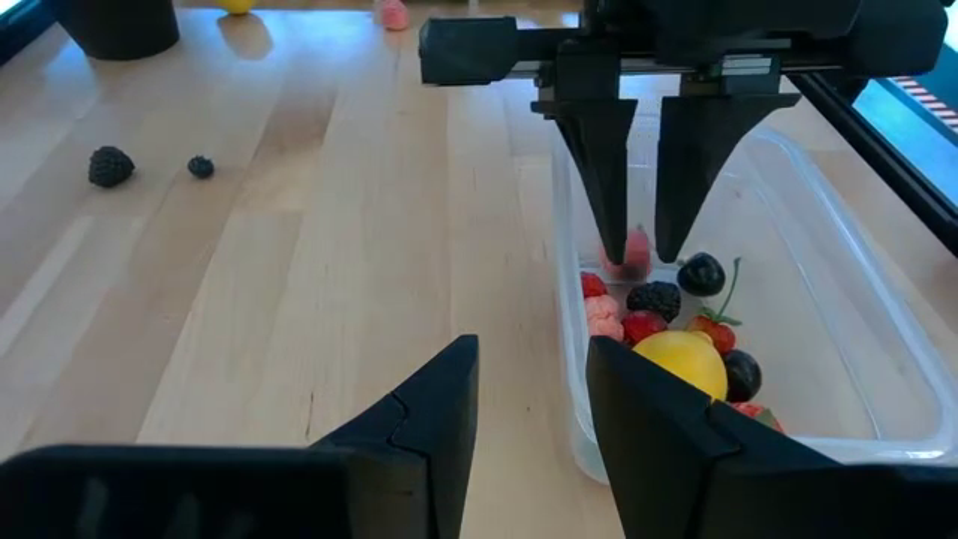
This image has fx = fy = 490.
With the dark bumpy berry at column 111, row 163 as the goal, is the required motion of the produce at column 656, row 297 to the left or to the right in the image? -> Left
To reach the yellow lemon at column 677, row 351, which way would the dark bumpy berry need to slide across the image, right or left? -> Right
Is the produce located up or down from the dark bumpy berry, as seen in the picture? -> Down
